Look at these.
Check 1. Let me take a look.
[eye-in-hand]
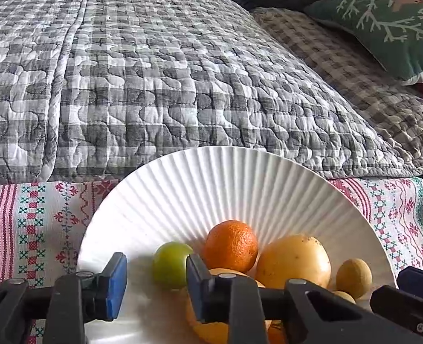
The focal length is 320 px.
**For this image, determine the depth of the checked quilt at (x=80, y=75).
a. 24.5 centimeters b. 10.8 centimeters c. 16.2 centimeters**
a. 24.5 centimeters

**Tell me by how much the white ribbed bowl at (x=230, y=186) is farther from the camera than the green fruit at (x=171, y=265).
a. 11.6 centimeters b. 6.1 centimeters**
b. 6.1 centimeters

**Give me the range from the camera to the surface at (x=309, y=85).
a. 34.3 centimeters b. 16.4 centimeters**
a. 34.3 centimeters

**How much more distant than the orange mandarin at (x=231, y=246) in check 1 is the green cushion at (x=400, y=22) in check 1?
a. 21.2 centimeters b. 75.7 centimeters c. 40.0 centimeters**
a. 21.2 centimeters

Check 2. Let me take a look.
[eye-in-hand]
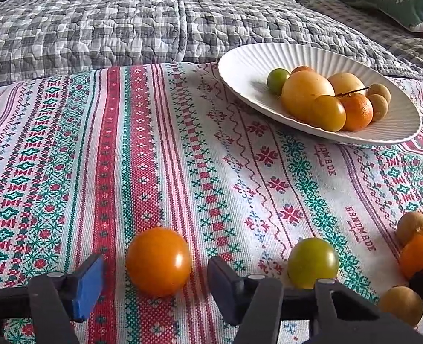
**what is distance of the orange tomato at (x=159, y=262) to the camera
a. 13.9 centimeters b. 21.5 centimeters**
a. 13.9 centimeters

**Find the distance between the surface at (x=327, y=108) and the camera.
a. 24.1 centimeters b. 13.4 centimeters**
a. 24.1 centimeters

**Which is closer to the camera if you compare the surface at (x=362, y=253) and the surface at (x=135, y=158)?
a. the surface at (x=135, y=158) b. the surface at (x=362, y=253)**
b. the surface at (x=362, y=253)

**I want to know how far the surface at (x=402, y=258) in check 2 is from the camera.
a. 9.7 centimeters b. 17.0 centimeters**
b. 17.0 centimeters

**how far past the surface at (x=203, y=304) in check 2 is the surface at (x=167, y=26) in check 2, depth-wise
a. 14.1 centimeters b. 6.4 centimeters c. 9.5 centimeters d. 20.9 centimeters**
d. 20.9 centimeters

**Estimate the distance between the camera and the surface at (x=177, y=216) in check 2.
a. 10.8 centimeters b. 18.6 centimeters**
b. 18.6 centimeters

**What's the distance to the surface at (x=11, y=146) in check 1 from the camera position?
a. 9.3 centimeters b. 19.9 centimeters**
b. 19.9 centimeters

